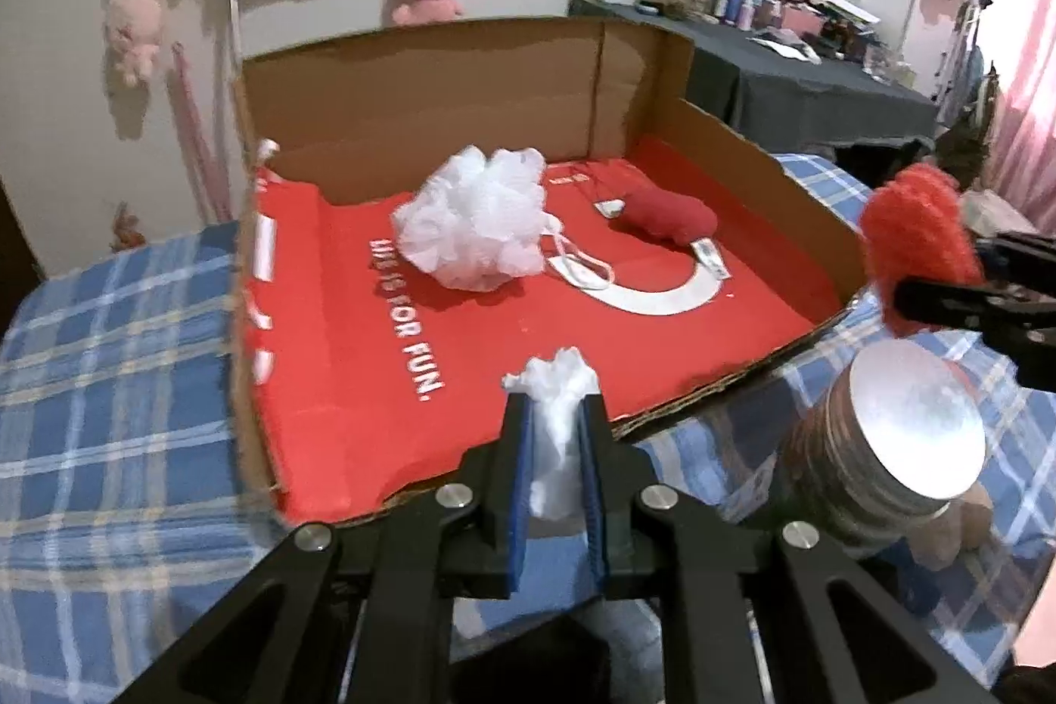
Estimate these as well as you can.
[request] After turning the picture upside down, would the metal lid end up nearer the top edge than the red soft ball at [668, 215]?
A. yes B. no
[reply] A.
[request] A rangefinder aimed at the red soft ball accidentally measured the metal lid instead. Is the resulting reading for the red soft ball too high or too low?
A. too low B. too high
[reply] A.
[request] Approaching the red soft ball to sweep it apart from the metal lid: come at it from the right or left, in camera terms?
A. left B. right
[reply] B.
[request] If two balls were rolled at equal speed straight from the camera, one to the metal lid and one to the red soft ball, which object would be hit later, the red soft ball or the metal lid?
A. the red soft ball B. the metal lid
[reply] A.
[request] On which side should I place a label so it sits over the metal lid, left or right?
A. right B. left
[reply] A.
